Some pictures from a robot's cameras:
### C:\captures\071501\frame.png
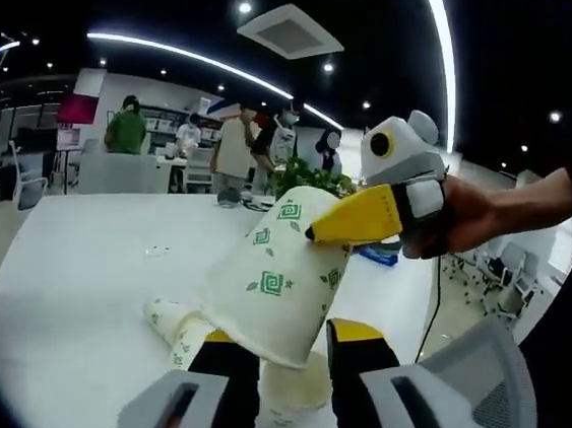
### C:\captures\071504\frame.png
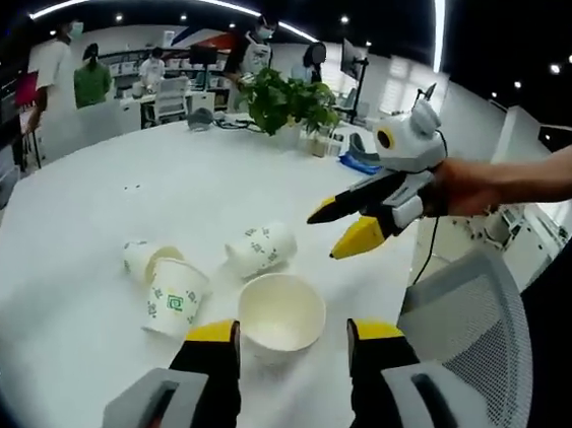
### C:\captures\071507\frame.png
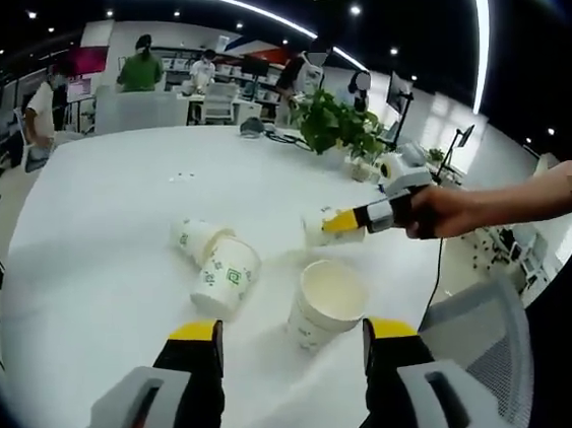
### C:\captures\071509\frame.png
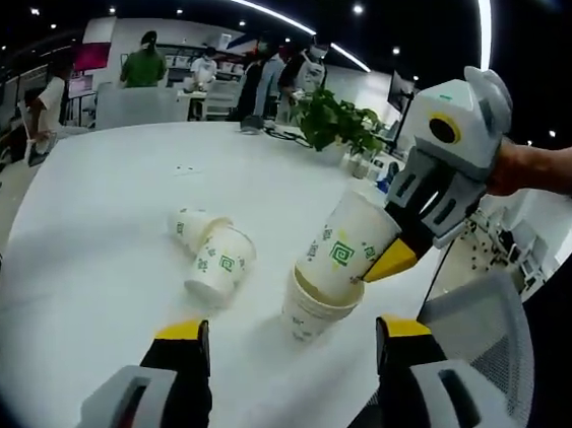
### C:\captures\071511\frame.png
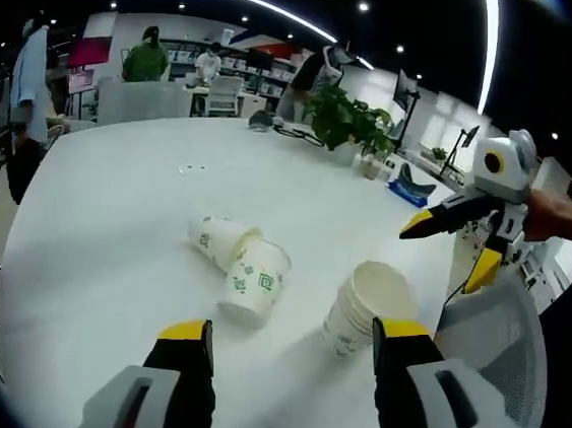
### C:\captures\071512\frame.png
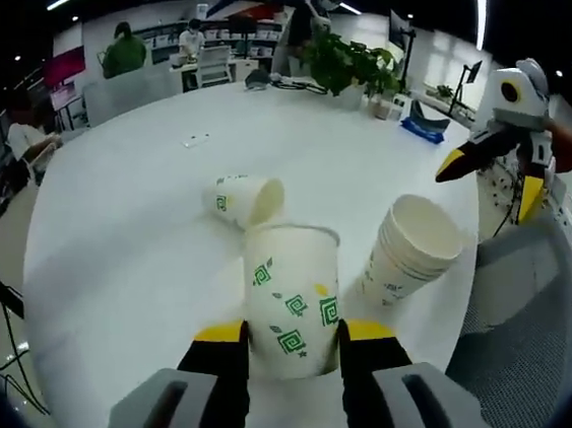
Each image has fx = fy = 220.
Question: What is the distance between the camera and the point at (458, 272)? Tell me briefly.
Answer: It's 24.0 cm away.

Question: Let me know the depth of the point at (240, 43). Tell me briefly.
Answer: About 305.6 cm.

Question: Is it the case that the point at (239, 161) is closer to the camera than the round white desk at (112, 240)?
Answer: No.

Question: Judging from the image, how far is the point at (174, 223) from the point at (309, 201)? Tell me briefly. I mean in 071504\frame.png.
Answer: Roughly 30.7 cm.

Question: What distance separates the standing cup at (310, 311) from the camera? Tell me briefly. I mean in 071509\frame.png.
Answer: Its depth is about 17.8 cm.

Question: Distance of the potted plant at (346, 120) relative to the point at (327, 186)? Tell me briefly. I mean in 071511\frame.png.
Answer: They're about 28.1 cm apart.

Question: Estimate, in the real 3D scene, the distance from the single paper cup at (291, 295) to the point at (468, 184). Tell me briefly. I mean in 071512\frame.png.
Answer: I'd say 64.2 cm.

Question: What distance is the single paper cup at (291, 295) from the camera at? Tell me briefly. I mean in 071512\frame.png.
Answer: Estimated at 10.1 cm.

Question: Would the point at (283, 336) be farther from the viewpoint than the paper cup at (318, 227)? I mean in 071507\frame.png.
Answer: No.

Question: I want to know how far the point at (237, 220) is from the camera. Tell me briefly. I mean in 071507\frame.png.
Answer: 41.4 cm or so.

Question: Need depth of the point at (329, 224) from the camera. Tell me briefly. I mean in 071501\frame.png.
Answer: The point at (329, 224) sits about 9.5 cm away.

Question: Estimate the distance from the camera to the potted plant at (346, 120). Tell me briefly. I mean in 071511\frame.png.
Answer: Estimated at 69.3 cm.

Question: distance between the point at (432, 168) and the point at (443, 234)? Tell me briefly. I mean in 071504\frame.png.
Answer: I'd say 273.0 cm.

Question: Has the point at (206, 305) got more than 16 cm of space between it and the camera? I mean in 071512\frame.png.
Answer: Yes.

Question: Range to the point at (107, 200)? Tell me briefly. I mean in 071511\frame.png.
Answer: About 30.8 cm.

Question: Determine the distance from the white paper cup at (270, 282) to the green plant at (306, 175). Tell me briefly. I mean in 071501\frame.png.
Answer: Around 79.5 cm.

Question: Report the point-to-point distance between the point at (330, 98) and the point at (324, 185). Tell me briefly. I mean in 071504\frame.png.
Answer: They're about 37.2 cm apart.

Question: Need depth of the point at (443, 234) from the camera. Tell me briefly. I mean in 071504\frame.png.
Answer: 219.8 cm from the camera.

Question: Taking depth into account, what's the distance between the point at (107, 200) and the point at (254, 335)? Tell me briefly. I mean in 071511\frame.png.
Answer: Straight line: 36.4 cm.

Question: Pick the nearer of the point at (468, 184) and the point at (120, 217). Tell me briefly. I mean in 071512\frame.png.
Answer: The point at (120, 217) is closer.

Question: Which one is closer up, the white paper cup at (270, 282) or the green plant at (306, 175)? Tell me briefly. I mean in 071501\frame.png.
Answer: The white paper cup is nearer the lens.

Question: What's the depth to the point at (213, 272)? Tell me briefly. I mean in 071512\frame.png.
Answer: Somewhere near 22.3 cm.

